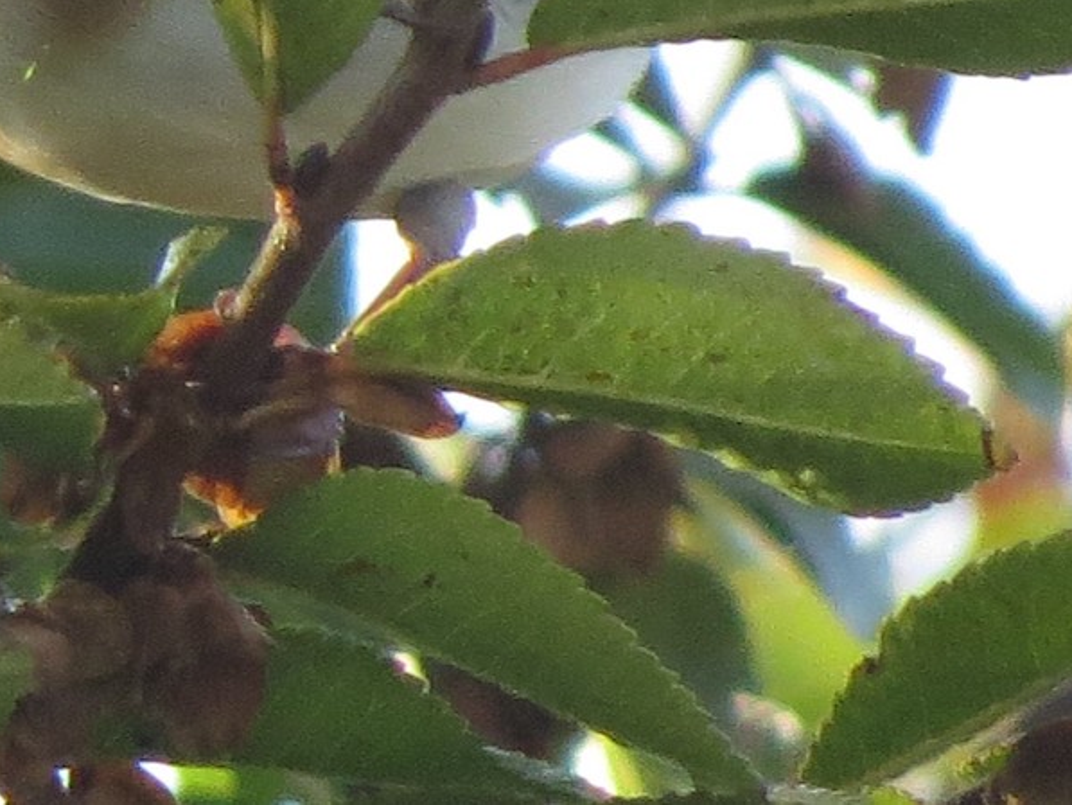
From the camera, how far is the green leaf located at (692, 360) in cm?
29.9

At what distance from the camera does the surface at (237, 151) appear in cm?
41.2

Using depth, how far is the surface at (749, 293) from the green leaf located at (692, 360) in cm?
0.6

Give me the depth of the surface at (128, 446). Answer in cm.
30.4

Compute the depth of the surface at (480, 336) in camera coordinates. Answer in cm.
30.0

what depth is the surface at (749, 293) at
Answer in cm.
29.7

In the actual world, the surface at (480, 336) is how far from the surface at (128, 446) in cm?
2.4

